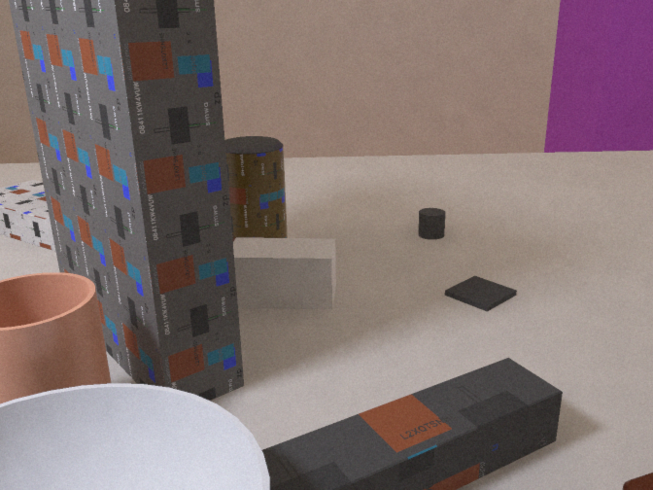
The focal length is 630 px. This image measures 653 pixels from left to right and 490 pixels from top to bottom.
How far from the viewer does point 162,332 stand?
399 mm

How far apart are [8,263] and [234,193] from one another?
25.3 centimetres

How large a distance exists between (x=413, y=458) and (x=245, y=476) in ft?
0.290

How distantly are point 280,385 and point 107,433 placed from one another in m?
0.143

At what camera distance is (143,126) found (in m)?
0.355

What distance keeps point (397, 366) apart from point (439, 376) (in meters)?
0.033

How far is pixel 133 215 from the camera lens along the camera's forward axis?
1.249 ft

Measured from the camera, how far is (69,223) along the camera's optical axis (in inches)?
19.50

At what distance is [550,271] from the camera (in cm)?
62.6

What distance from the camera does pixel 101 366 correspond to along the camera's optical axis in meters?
0.379

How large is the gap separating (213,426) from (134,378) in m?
0.168

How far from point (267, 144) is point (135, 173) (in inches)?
10.95

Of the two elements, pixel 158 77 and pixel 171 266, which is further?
pixel 171 266

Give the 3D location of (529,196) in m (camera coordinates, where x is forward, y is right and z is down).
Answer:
(0.863, 0.281, -0.067)

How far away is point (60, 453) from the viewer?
0.330 metres

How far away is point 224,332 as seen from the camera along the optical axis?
428 mm

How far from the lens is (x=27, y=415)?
32.4cm

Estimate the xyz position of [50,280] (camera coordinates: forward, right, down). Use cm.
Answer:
(39.9, -17.0, 2.2)

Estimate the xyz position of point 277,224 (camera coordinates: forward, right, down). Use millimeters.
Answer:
(650, -50, -21)
